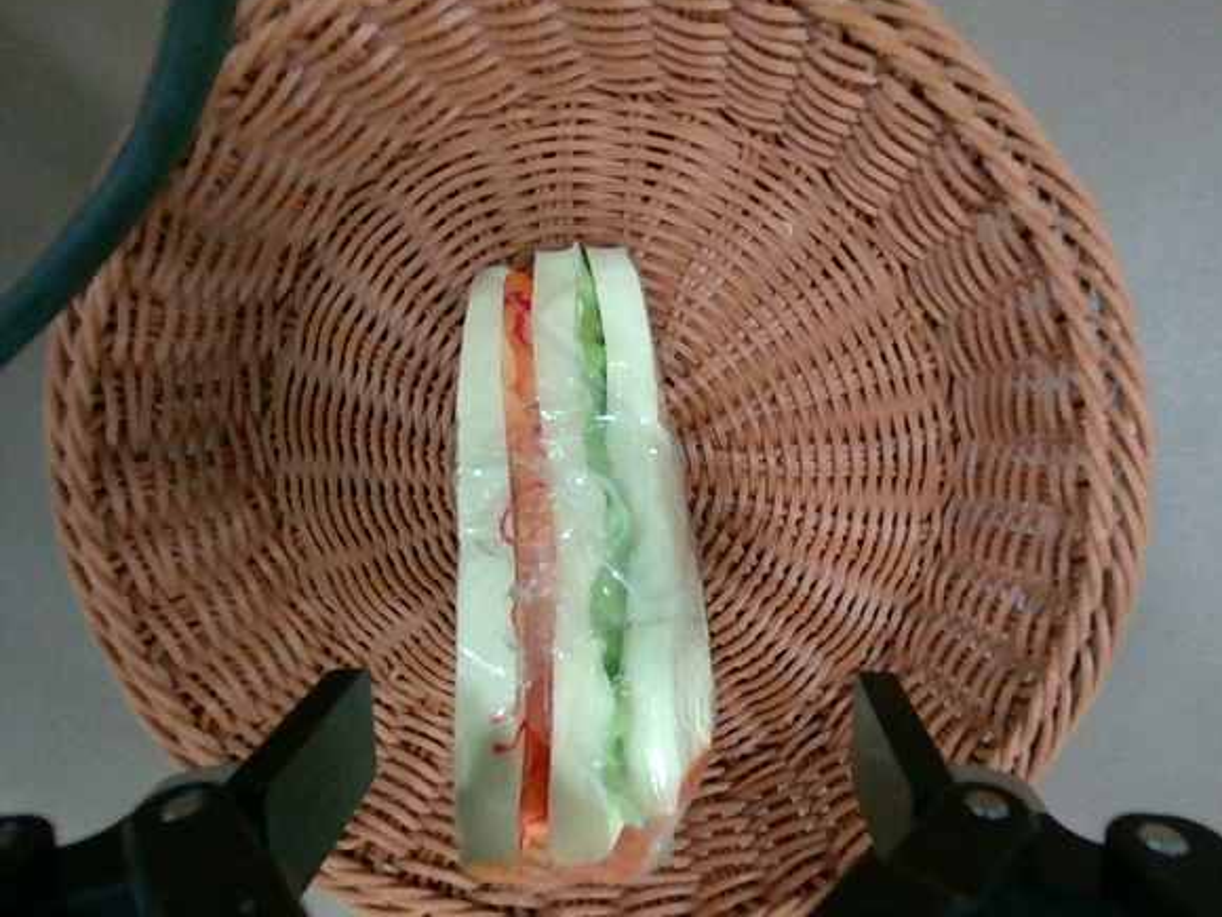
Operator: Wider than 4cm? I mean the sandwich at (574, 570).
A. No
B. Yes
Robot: B.
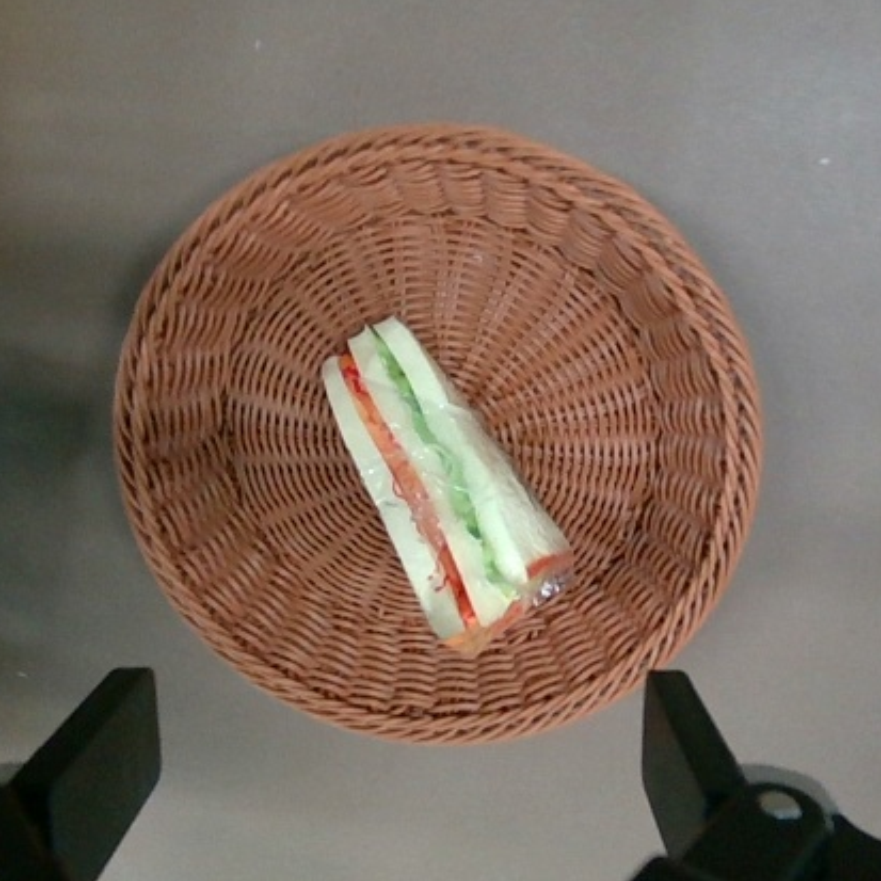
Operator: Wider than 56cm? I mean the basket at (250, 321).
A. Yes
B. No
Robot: B.
